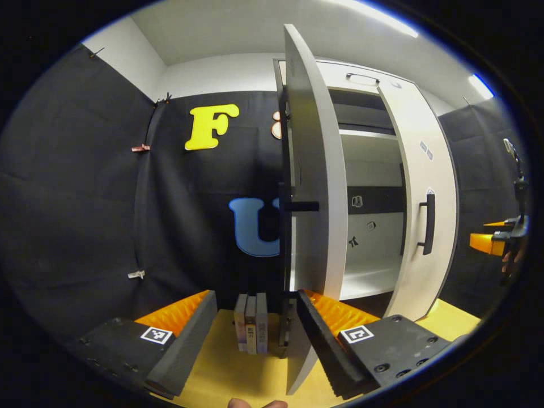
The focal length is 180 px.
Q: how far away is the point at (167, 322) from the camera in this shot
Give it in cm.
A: 7.3 cm.
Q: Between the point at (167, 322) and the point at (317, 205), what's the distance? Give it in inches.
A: 6.0 in.
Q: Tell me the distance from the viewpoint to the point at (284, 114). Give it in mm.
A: 391 mm.
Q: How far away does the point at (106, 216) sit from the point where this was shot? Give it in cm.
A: 52.4 cm.
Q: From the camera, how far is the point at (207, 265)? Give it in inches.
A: 32.0 in.
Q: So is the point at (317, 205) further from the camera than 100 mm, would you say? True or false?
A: True.
